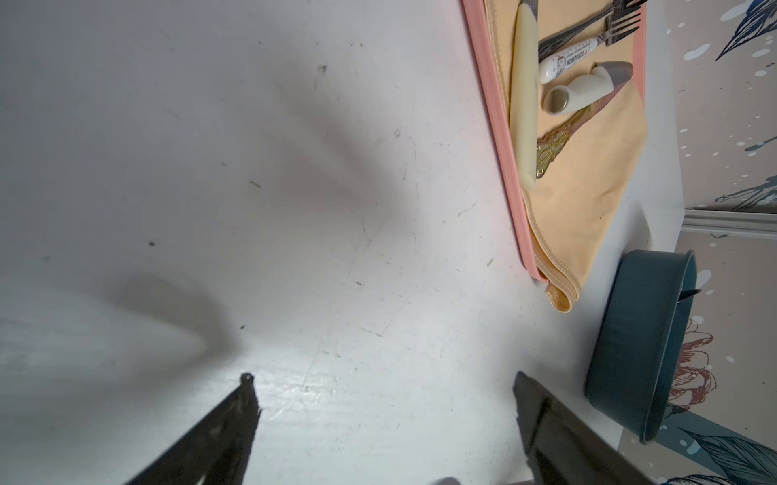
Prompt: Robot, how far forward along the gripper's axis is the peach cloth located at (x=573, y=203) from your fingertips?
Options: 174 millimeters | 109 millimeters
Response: 174 millimeters

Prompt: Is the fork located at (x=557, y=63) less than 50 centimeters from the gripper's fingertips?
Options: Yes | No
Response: Yes

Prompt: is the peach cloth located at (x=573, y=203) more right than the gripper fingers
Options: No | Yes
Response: Yes

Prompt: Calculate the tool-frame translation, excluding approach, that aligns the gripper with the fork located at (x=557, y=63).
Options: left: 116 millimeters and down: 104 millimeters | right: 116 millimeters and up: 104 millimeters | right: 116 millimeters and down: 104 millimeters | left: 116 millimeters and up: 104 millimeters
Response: right: 116 millimeters and up: 104 millimeters

